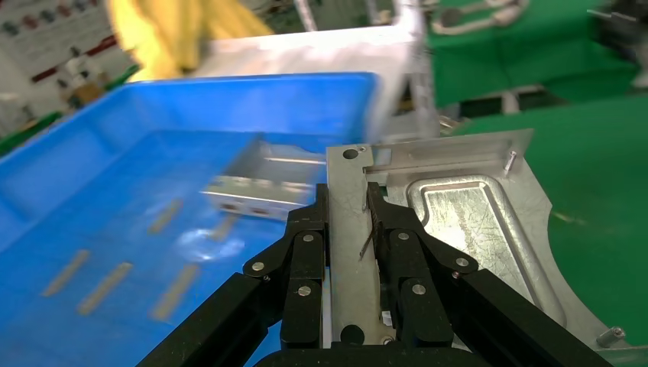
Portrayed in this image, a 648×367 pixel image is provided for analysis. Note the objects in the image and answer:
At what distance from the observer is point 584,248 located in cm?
42.1

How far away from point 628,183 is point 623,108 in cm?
18.6

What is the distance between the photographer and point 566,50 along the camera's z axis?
0.959 metres

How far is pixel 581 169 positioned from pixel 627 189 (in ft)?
0.209

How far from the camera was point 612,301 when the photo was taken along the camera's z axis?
370 mm

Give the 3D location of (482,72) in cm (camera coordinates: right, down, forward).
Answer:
(51.2, -37.5, 107.3)

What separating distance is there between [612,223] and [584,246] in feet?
0.174

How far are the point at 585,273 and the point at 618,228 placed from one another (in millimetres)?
85

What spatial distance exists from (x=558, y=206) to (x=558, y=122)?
8.05 inches

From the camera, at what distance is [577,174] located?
0.504m

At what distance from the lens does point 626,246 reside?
0.407 metres

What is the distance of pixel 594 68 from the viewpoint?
37.66 inches

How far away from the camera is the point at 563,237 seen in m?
0.441

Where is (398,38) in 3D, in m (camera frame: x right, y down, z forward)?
(0.122, -0.246, 0.547)

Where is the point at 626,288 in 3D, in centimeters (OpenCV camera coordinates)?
(34.3, 11.5, 37.5)

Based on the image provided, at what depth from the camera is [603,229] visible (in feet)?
1.414

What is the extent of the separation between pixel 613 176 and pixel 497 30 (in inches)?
27.50

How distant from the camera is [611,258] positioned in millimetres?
402
